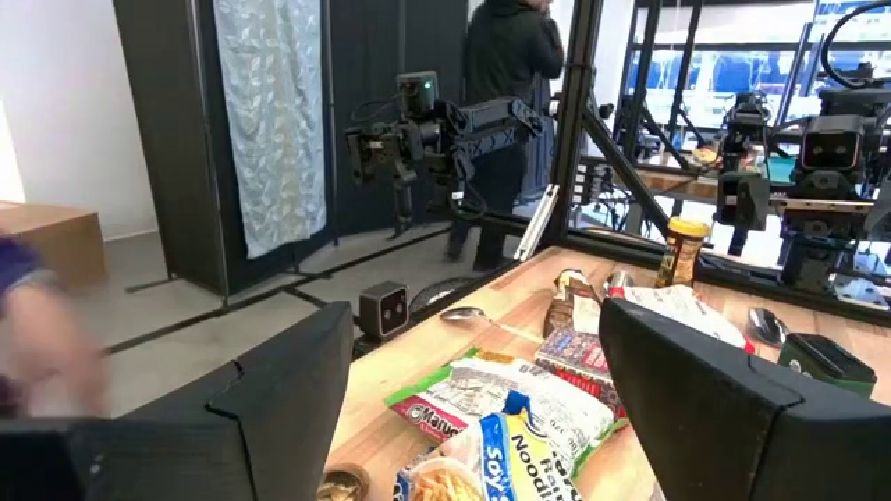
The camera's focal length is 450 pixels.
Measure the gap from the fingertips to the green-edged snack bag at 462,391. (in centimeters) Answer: approximately 25.3cm
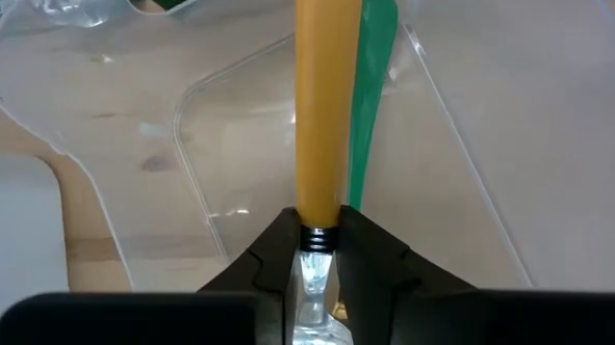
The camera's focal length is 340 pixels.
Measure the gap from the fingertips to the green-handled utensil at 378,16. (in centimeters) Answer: approximately 9.6cm
